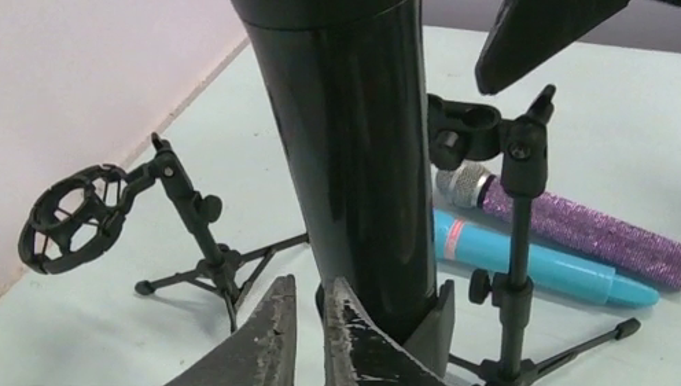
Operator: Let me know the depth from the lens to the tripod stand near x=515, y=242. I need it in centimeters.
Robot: About 32 cm
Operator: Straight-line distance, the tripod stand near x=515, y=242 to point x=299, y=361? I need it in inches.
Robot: About 10 in
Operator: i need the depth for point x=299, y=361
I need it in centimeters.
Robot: About 51 cm
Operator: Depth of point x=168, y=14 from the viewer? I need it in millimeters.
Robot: About 793 mm
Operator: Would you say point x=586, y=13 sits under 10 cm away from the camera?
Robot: No
